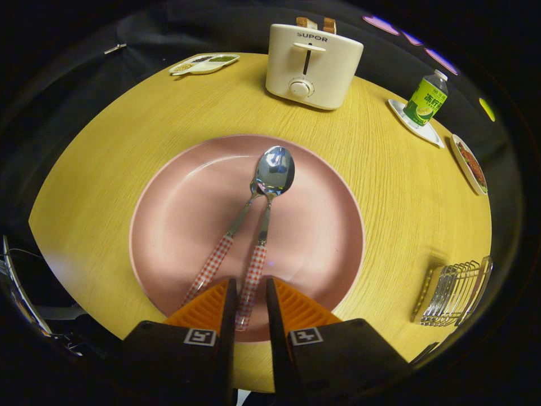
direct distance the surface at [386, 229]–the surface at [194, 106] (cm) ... 33.1
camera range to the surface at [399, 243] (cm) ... 16.9
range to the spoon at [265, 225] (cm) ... 15.8
